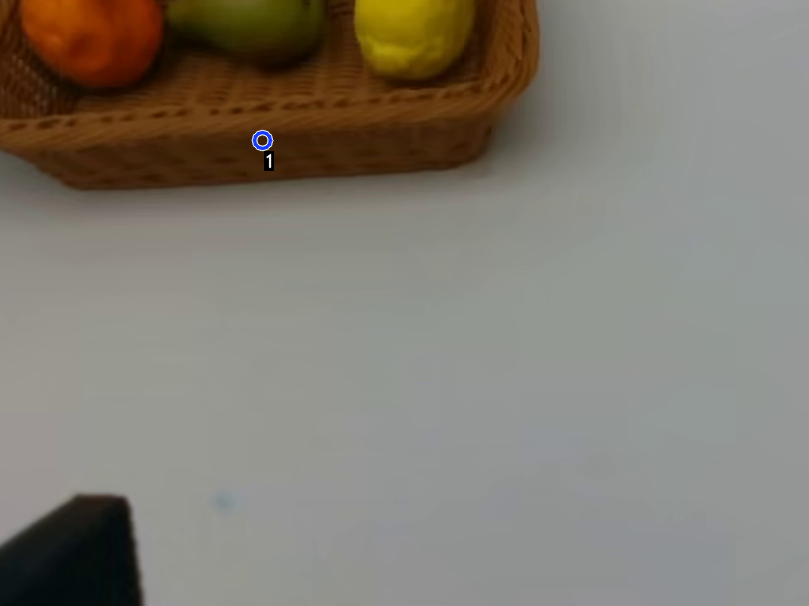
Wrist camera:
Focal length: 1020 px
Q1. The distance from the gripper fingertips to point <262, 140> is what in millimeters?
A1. 428

